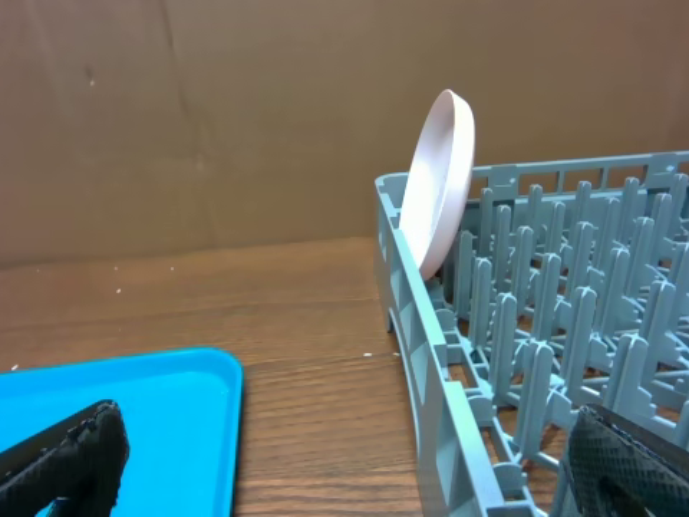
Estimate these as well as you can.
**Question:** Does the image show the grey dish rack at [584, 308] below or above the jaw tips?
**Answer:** above

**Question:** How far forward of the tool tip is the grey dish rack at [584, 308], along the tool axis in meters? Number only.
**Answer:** 0.189

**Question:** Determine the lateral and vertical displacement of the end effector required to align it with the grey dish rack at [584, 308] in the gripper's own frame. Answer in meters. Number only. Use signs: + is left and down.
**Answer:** -0.154, 0.084

